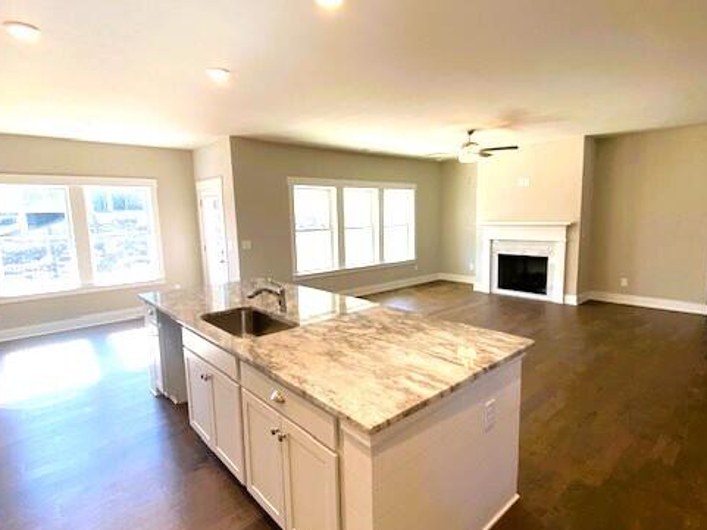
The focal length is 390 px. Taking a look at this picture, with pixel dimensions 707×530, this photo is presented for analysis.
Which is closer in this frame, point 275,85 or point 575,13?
point 575,13

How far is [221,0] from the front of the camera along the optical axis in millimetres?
1953

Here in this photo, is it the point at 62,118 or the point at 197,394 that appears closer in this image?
the point at 197,394

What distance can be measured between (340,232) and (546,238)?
3413 millimetres

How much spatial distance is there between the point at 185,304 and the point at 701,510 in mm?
3236

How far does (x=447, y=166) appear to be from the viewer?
27.8 feet

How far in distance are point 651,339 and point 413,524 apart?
14.3ft

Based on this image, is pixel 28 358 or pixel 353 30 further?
pixel 28 358

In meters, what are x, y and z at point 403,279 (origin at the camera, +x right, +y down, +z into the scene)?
(1.04, 0.29, 8.09)

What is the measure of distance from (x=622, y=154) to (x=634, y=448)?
5015 mm

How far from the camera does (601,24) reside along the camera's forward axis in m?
2.22

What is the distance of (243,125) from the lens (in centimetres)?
472

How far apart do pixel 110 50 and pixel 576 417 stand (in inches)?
159

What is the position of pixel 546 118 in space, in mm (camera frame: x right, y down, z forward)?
(2275, -1737, 4581)

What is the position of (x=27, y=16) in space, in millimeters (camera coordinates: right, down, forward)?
(-1698, -1297, 2056)

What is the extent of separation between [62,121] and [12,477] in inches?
143

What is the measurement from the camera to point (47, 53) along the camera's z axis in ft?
8.32

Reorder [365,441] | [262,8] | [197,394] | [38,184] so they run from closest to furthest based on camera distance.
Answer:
1. [365,441]
2. [262,8]
3. [197,394]
4. [38,184]

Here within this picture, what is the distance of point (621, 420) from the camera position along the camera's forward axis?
281 cm

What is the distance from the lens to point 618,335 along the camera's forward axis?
4631mm

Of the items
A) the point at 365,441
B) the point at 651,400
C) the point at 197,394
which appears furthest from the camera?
the point at 651,400

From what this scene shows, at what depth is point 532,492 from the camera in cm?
215

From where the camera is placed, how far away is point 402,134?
5.37 metres
